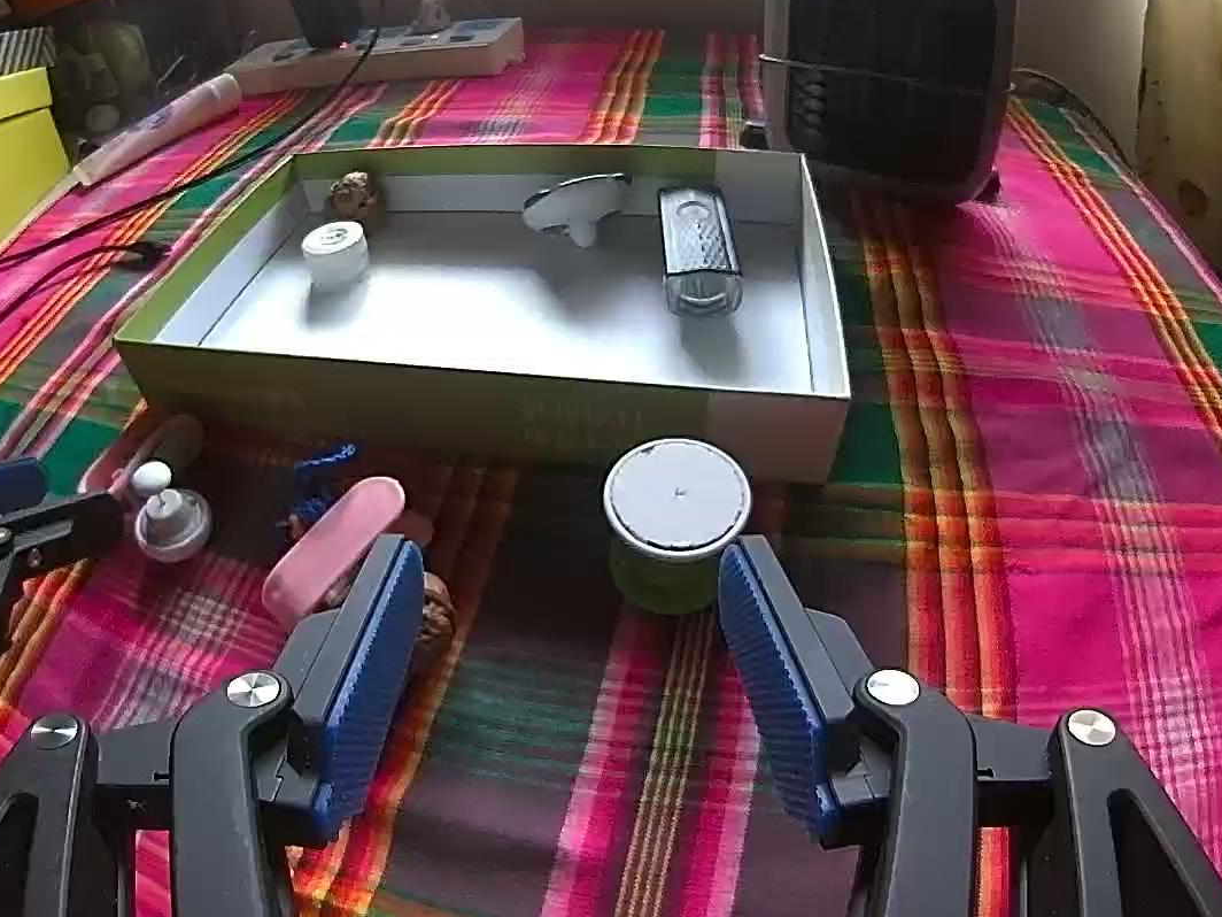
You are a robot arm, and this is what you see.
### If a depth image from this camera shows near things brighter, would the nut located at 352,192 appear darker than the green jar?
yes

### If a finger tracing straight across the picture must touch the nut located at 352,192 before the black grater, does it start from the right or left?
left

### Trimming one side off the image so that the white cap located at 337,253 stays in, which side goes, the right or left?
right

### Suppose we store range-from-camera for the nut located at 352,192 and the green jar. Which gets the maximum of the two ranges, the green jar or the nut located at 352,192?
the nut

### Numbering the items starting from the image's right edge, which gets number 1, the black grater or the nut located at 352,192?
the black grater

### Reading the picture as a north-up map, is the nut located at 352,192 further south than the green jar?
no

